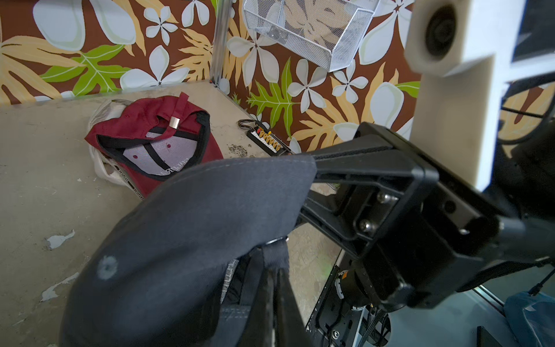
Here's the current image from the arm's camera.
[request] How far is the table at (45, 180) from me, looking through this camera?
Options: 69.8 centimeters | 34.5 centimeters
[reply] 34.5 centimeters
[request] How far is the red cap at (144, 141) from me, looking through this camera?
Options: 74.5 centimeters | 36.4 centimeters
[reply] 36.4 centimeters
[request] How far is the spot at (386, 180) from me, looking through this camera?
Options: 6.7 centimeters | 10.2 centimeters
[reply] 10.2 centimeters
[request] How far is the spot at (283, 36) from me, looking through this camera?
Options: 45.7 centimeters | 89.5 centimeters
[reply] 45.7 centimeters
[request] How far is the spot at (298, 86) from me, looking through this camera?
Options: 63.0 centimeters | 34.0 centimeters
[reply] 63.0 centimeters
